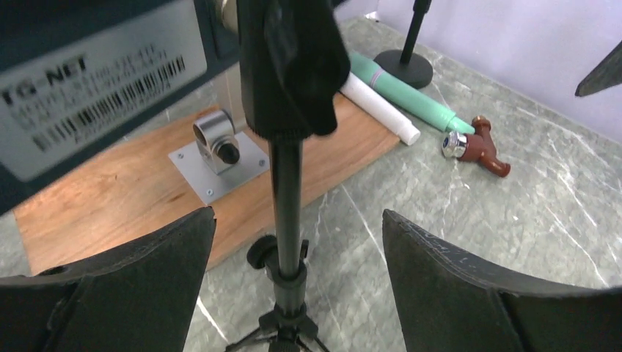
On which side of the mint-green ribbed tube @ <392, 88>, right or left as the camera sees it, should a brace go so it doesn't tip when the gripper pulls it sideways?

Left

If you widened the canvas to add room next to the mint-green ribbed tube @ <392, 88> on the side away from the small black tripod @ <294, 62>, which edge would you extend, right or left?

Right

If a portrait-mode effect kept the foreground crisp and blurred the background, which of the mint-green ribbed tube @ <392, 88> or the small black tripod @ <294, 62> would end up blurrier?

The mint-green ribbed tube

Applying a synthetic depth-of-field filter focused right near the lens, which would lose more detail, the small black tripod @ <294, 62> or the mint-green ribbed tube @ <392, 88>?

The mint-green ribbed tube

